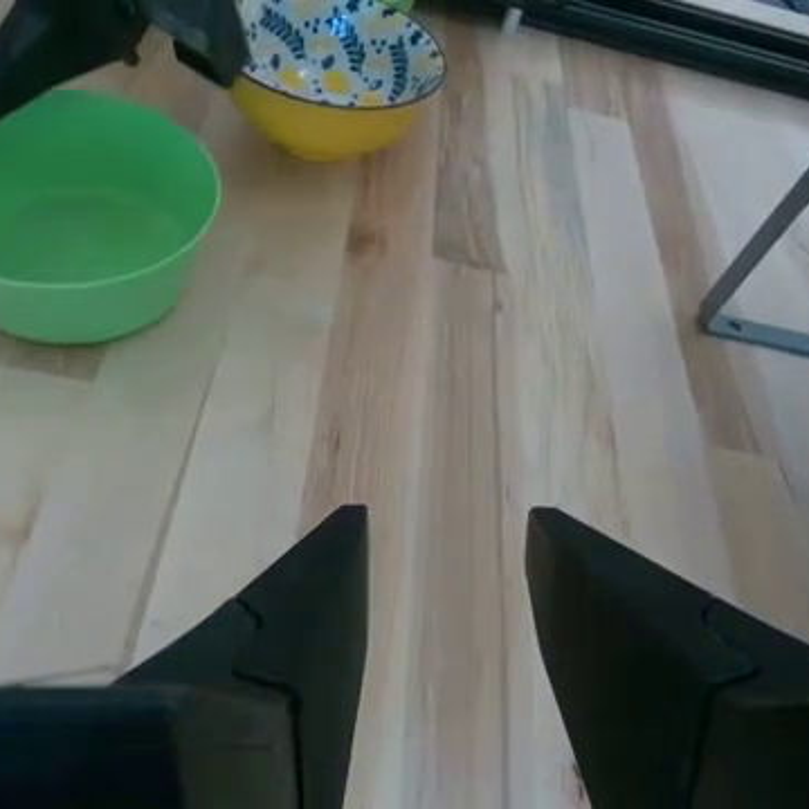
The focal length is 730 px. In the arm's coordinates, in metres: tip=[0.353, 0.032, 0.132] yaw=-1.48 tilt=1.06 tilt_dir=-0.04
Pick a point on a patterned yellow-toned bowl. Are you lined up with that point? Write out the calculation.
Patterned yellow-toned bowl: at (342, 77)
Spot straight below the gripper: (311, 771)
Error right in the picture ~ -0.009 m, ignoring height (the point only appears right of the landing spot because of the viewpoint)
Error up in the picture ~ 0.357 m
Picture right, in the arm's axes = (cos(yaw), sin(yaw)) = (cos(-1.48), sin(-1.48)) = (0.091, -0.996)
Picture up, in the arm's axes = (-sin(yaw), cos(yaw)) = (0.996, 0.091)
Move = error right * picture right + error up * picture up = -0.009 * (0.091, -0.996) + 0.357 * (0.996, 0.091) = (0.355, 0.041) m
New position = tip + move = (0.353, 0.032) + (0.355, 0.041) = (0.708, 0.073) m
Distance to move = sqrt(0.355**2 + 0.041**2) = 0.357 m
Lined up (within 0.02 m)? 0.357 >= 0.02, so no
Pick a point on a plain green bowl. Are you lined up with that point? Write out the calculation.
Plain green bowl: at (57, 210)
Spot straight below the gripper: (311, 771)
Error right in the picture ~ -0.131 m
Error up in the picture ~ 0.223 m
Picture right, in the arm's axes = (cos(yaw), sin(yaw)) = (cos(-1.48), sin(-1.48)) = (0.091, -0.996)
Picture up, in the arm's axes = (-sin(yaw), cos(yaw)) = (0.996, 0.091)
Move = error right * picture right + error up * picture up = -0.131 * (0.091, -0.996) + 0.223 * (0.996, 0.091) = (0.210, 0.151) m
New position = tip + move = (0.353, 0.032) + (0.210, 0.151) = (0.563, 0.183) m
Distance to move = sqrt(0.210**2 + 0.151**2) = 0.259 m
Lined up (within 0.02 m)? 0.259 >= 0.02, so no
